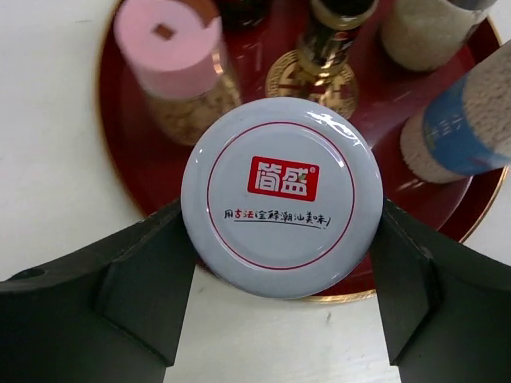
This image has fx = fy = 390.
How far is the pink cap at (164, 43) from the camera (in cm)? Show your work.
Actual size: about 4.7 cm
Edges: (128, 62), (219, 17)
Size in pixels = sqrt((219 - 128)^2 + (62 - 17)^2) = 102 px
Depth = focal length * actual size / size in pixels = 390 * 4.7 / 102 = 18.0 cm
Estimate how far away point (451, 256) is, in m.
0.084
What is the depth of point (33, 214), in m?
0.257
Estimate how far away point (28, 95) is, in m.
0.274
